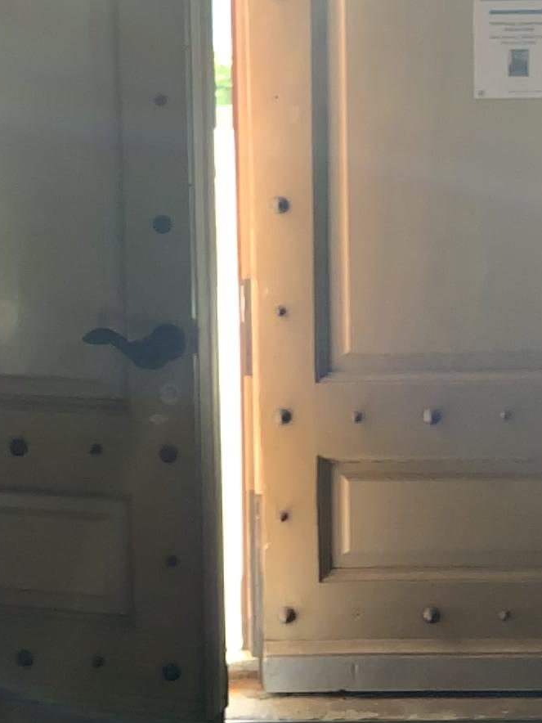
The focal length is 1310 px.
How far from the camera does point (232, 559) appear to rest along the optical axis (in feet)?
11.4

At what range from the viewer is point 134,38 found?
9.20 ft

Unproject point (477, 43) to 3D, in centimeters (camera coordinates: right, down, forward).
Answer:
(49, -75, 302)

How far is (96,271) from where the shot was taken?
9.73 ft

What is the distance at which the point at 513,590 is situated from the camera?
3.31m

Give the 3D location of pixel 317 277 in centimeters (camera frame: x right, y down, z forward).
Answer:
(11, -20, 320)

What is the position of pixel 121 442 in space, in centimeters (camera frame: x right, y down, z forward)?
(-33, 18, 302)

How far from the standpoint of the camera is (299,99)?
3111 mm

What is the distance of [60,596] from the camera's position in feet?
10.5

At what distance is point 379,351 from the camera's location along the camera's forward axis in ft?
10.6

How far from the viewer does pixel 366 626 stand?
3.37m

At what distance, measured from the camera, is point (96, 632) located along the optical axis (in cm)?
317
